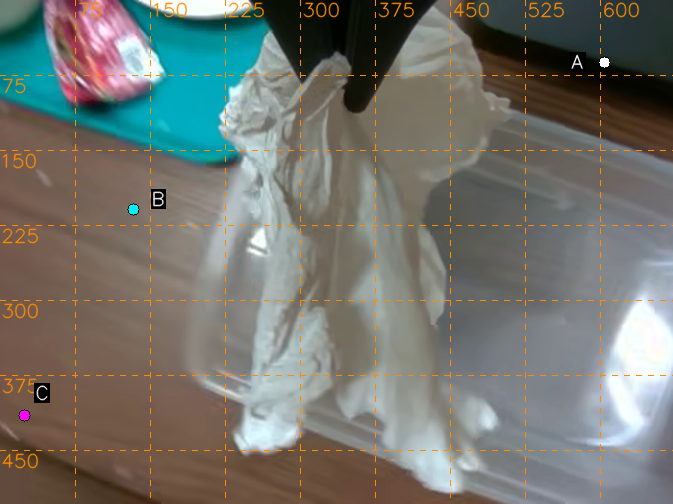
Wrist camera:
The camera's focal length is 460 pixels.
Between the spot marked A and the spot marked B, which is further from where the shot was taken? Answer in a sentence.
Comparing the spot marked A and the spot marked B, the more distant object is the spot marked B.
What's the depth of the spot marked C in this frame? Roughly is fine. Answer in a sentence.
The camera sees the spot marked C at a depth of 35cm.
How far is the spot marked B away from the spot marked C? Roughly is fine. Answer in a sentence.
The actual distance between the spot marked B and the spot marked C is close to 18cm.
